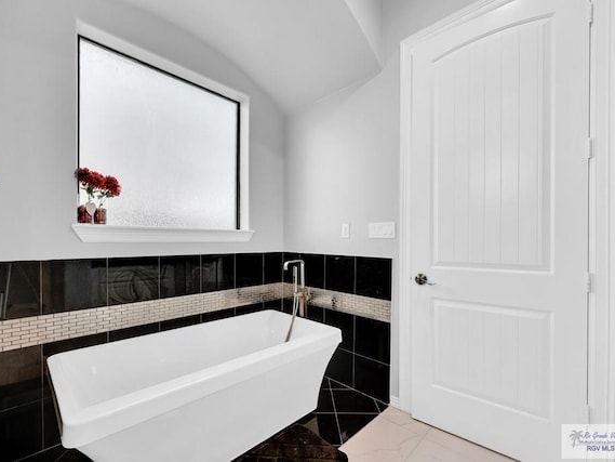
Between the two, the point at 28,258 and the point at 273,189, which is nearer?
the point at 28,258

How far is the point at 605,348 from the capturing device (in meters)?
1.43

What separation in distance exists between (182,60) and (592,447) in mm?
3106

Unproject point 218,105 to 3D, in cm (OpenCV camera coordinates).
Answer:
(-72, -101, 252)

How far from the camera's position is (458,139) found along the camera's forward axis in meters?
1.85

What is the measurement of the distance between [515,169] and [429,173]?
1.43 ft

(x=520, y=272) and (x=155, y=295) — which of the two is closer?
(x=520, y=272)

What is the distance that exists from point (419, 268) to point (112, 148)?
2058 millimetres

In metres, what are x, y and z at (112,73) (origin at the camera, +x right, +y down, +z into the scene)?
(-1.23, -0.99, 1.95)

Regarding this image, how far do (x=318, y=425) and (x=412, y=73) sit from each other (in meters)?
2.26

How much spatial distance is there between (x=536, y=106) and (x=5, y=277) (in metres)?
2.71

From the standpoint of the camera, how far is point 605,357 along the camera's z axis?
1.43 metres

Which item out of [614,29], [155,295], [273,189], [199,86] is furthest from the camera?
[273,189]

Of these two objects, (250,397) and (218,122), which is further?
(218,122)

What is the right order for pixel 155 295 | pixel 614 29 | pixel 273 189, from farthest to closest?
pixel 273 189
pixel 155 295
pixel 614 29

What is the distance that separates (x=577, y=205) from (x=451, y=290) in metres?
0.72

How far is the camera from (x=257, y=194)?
2.66m

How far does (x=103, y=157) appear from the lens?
6.22 ft

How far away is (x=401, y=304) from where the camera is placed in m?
2.08

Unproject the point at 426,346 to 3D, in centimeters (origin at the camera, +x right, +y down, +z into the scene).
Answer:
(73, 71, 197)

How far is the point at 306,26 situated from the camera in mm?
2054

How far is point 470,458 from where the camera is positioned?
5.43 feet

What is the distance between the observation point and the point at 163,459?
3.95 ft
